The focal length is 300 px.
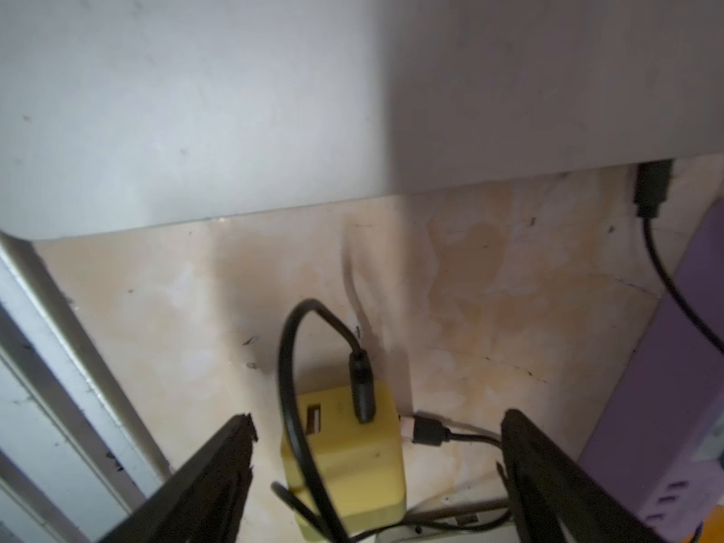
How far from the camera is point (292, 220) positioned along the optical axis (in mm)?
91

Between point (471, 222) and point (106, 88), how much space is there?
9.7 centimetres

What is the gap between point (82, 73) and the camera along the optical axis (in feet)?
0.200

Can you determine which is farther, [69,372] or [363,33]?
[69,372]

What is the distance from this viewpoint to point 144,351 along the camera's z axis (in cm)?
10.2

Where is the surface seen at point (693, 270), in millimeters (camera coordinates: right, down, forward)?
(128, 0, 113)

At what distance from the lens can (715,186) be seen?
0.343ft

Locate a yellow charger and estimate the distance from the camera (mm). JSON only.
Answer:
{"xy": [350, 460], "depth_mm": 98}

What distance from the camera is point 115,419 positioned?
11.1cm

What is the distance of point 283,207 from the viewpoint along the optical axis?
0.252ft

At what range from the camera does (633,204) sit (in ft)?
0.340

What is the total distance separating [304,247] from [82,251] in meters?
0.061

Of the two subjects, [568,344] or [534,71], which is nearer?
[534,71]

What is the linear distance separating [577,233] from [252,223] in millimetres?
110

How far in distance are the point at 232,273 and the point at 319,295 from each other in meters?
0.028

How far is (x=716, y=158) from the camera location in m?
0.100

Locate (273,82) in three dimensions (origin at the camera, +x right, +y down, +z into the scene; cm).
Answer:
(-1.9, -3.8, 6.6)

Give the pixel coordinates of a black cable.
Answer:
(285, 377)

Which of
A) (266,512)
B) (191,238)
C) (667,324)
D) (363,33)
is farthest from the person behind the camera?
(266,512)
